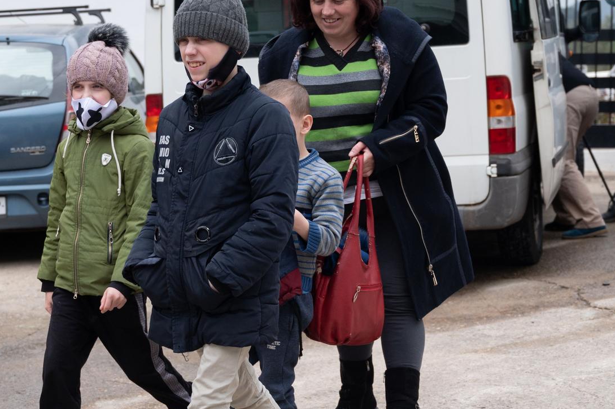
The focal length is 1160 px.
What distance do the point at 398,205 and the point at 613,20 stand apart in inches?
390

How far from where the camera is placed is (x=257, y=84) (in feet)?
22.3

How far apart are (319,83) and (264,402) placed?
1146mm

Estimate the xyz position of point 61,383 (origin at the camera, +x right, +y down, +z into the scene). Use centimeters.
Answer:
(-80, 58, 371)

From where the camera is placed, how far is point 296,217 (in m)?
3.39

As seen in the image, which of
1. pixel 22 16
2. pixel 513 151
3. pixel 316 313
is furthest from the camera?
pixel 22 16

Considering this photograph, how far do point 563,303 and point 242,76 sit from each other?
3.62 meters

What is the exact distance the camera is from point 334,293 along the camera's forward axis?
3.64 meters

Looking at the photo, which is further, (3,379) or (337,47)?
(3,379)

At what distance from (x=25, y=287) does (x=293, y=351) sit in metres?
4.28

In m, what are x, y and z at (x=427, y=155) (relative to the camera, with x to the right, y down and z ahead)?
(0.40, -0.17, 3.94)

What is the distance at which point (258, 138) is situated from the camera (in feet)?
10.3

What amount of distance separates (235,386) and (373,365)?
169 centimetres

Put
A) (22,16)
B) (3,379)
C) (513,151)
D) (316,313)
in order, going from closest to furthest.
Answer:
(316,313) → (3,379) → (513,151) → (22,16)

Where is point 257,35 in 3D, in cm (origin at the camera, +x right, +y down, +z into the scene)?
(-28, -94, 643)

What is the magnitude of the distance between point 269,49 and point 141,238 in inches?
40.1

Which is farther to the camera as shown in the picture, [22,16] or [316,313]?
[22,16]

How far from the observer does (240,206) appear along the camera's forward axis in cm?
316

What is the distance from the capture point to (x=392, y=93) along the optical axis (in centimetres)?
384

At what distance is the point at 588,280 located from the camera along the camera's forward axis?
695 cm

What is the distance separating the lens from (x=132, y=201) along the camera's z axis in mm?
3726

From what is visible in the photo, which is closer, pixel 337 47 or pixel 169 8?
pixel 337 47

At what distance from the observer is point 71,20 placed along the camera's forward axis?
13.8 metres
